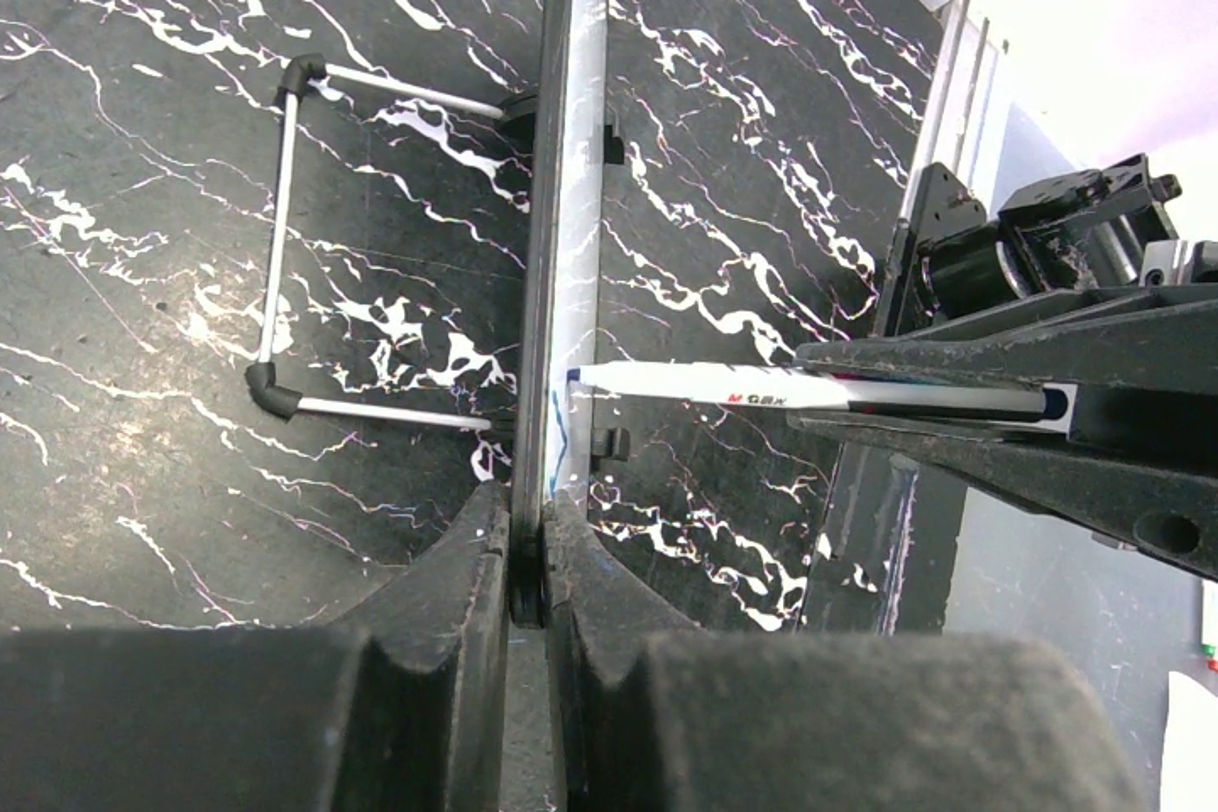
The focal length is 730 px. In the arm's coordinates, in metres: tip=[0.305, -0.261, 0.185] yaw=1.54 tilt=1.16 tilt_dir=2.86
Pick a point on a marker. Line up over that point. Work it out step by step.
Marker: pixel (772, 388)
Spot straight below the gripper: (322, 536)
Error right in the image ≈ 0.066 m
Error up in the image ≈ 0.030 m
Image right, in the arm's axes = (cos(yaw), sin(yaw)) = (cos(1.54), sin(1.54)) = (0.031, 1.000)
Image up, in the arm's axes = (-sin(yaw), cos(yaw)) = (-1.000, 0.031)
Move = error right × image right + error up × image up = 0.066 × (0.031, 1.000) + 0.030 × (-1.000, 0.031) = (-0.028, 0.067) m
Goal = tip + move = (0.305, -0.261) + (-0.028, 0.067) = (0.277, -0.194) m
Length of the move = √((-0.028)² + 0.067²) = 0.073 m
Lined up already (within 0.02 m)? 0.073 ≥ 0.02, so no
